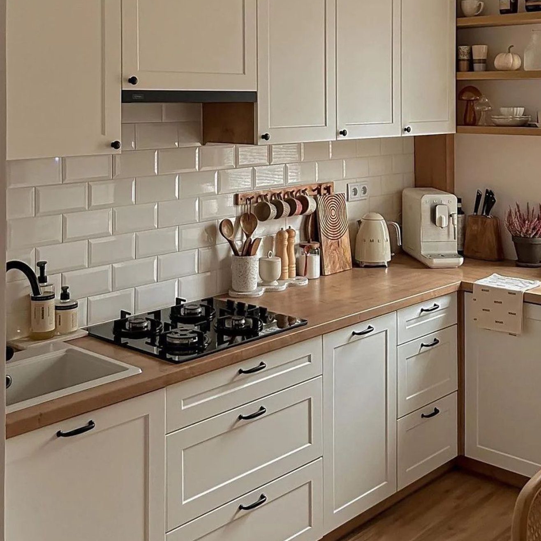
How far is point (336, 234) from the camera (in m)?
3.662
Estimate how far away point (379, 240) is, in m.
3.729
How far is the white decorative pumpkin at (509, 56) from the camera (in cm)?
370.1
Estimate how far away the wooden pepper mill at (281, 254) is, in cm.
341.2
